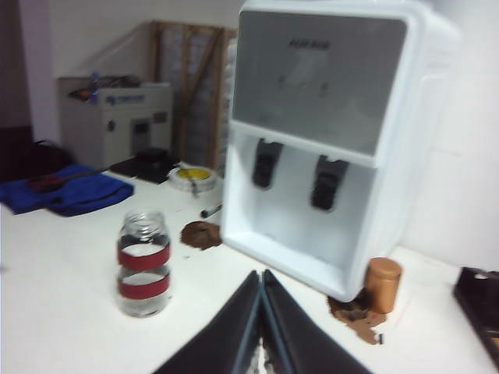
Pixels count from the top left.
Would moving the bottle at 144,239 leftward in the camera view bring it horizontally closer to the copper cylinder at 383,270?
Answer:
no
The arm sets a ruler down so it separates the copper cylinder at 383,270 from the bottle at 144,239. Which side of the ruler is the copper cylinder at 383,270 on in the image, left or right?
Answer:
right
Suppose the image were accidentally flipped left-to-right. On which side of centre would the blue cloth at 87,194 then be, left or right?
Answer:
right
A hand reaching in from which edge of the photo is less likely to knock the blue cloth at 87,194, left or right?
Answer:
right
